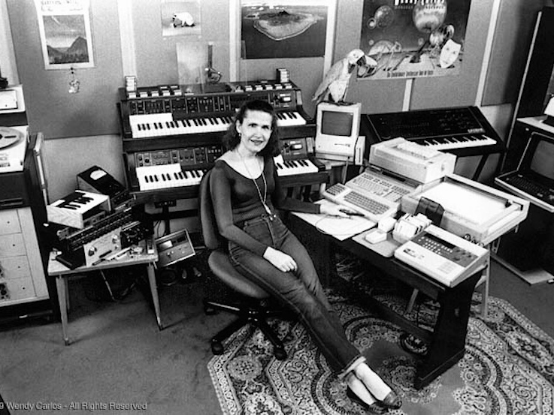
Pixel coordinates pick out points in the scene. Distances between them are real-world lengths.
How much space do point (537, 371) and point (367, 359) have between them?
890 millimetres

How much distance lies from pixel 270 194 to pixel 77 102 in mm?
1394

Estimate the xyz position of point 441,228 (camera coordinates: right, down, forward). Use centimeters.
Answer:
(84, 11, 280)

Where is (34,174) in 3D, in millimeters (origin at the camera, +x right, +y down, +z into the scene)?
(-1256, -171, 2804)

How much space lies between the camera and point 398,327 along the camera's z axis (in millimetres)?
3206

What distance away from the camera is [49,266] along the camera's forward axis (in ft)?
9.27

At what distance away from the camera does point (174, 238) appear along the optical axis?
3.47 meters

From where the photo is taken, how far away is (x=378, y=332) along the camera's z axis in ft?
10.4

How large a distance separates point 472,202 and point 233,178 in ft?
4.17

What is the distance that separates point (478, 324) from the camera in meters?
3.25

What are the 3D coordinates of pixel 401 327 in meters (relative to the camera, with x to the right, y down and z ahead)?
(0.66, 0.64, 2.90)

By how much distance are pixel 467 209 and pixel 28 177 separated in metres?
2.25

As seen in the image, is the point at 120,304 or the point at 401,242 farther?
the point at 120,304

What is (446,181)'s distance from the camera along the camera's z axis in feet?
10.3

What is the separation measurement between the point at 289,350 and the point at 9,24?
7.91ft

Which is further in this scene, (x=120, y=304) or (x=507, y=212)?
(x=120, y=304)

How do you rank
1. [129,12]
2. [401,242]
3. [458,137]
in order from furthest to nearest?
[458,137]
[129,12]
[401,242]

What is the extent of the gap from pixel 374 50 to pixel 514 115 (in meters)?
1.38

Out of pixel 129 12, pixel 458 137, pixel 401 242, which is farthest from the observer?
pixel 458 137

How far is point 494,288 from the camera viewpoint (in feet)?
11.9

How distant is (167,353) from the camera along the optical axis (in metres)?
2.97

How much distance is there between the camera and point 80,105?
3.38 meters
